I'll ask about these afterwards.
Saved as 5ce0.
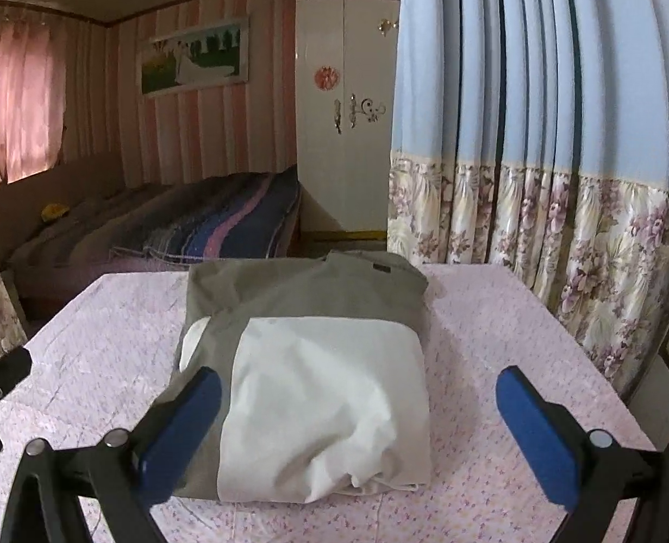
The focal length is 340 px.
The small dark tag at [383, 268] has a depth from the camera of 0.5 m.
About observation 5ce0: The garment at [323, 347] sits 0.3 m from the camera.
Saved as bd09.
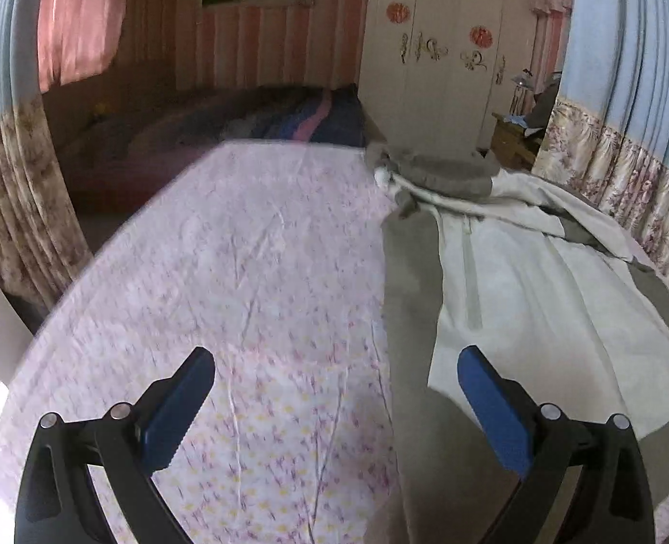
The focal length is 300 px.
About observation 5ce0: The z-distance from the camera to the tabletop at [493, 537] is 0.2 m.
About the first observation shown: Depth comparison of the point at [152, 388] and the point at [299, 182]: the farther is the point at [299, 182].
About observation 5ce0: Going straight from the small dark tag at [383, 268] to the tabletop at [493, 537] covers 0.4 m.
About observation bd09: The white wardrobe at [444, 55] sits 1.9 m from the camera.
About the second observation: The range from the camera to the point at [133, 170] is 1.3 m.
